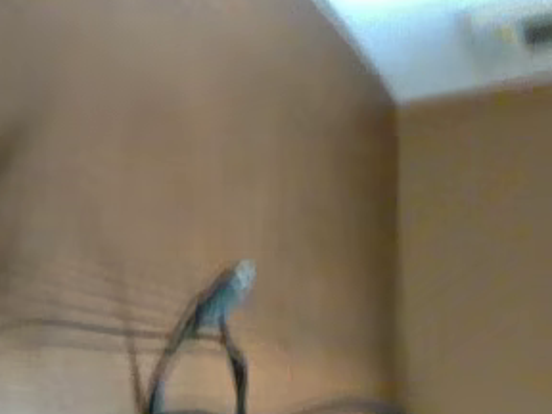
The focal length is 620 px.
closest to lens, the spot at (x=485, y=131) or the spot at (x=152, y=382): the spot at (x=152, y=382)
the spot at (x=94, y=403) / the spot at (x=152, y=382) distance: 2.2 inches
farther from viewpoint the spot at (x=338, y=342) vs the spot at (x=77, y=123): the spot at (x=338, y=342)
the spot at (x=94, y=403) z-depth: 13.6 inches
